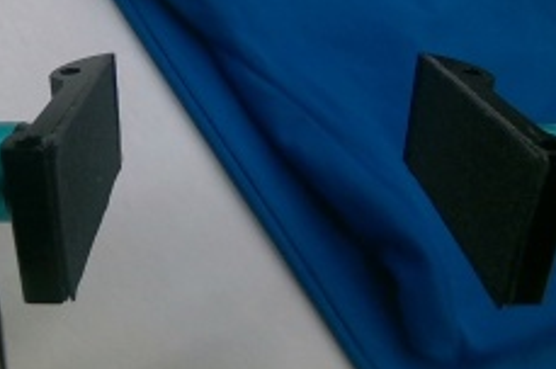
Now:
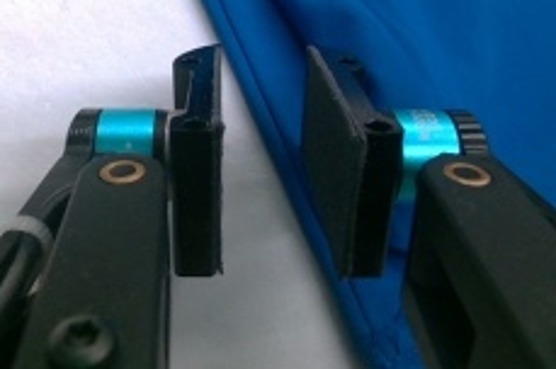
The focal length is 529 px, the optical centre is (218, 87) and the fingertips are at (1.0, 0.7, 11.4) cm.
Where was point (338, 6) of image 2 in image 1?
[336, 163]
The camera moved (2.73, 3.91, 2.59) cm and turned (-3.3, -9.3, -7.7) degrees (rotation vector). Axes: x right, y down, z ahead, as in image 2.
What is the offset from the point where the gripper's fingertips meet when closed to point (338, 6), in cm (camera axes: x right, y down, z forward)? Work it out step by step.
Same point in image 1: (336, 163)
Lens distortion: small
Corrected for the turn = (336, 163) rotated by (3.3, 9.3, 7.7) degrees = (419, 157)
Shift in y = 157 - 6 = 151 px
Pixels from centre = 157 - 87 = 70 px
Depth = (focal length * move down - pixels from centre * move ahead) / shift = (529 * 3.91 - 70 * 2.59) / 151 = (2068.39 - 181.3) / 151 = 1887.09 / 151 = 12.5 cm
Right of the camera = (x - centre x) * depth / focal length = (338 - 218) * 12.5 / 529 = 2.8 cm
Down from the camera = (y - centre y) * depth / focal length = (6 - 87) * 12.5 / 529 = -1.9 cm
From the fingertips = (right, down, depth) - fingertips = (2.8, -1.9, 12.5) - (1.0, 0.7, 11.4) = (1.8, -2.6, 1.1) cm
If I closed now, would that point be between the fingertips? no
